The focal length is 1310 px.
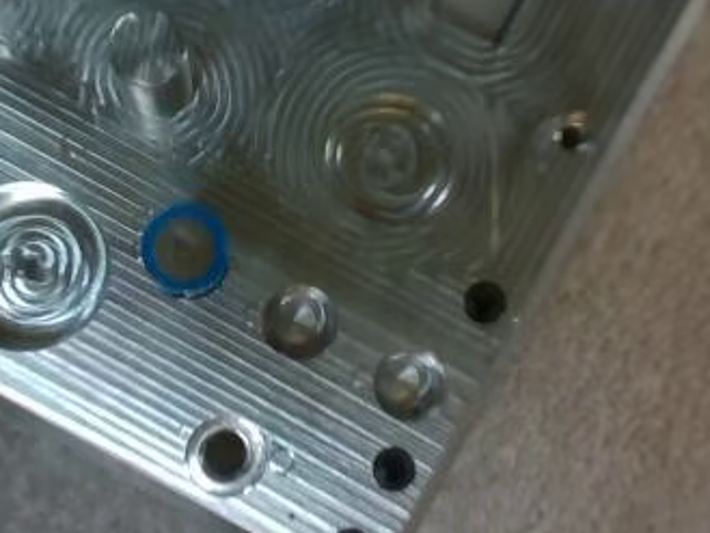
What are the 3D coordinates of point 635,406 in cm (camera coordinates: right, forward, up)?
(8.1, 39.0, -4.0)

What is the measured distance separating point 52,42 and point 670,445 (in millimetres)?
210

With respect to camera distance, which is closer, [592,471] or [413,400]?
[413,400]

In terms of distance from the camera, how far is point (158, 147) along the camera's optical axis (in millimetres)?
321

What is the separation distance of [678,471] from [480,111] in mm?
131

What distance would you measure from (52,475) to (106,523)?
2.0 centimetres

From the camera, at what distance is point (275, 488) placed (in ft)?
1.057

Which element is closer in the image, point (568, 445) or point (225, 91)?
point (225, 91)

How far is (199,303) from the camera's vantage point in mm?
321

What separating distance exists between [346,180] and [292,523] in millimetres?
85

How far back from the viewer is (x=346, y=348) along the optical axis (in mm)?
324

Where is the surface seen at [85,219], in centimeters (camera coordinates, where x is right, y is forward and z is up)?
(-6.6, 32.0, 1.2)

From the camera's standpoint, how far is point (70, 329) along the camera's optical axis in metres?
0.319

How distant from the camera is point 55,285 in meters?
0.319

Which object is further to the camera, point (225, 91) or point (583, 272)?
point (583, 272)

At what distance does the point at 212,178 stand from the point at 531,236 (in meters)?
0.080

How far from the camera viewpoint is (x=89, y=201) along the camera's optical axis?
0.320 m

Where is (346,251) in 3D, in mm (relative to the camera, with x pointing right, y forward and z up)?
(-2, 325, 4)

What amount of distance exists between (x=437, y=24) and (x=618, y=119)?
0.168 ft

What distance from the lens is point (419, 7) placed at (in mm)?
328

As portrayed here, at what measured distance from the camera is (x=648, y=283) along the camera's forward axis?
39.1 centimetres
